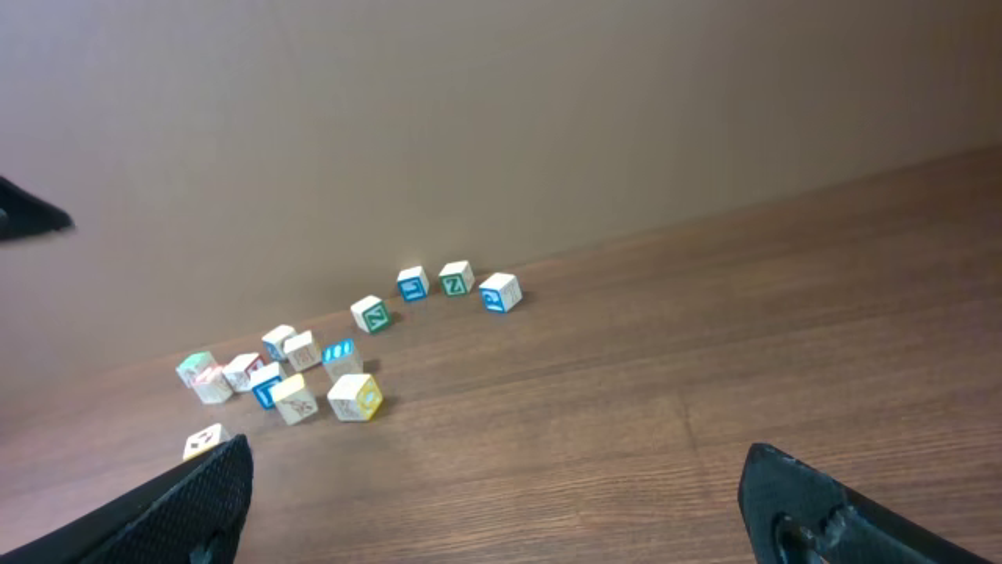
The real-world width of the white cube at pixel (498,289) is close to 4.2 cm.
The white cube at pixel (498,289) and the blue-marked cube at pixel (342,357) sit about 16.9 cm from each other.
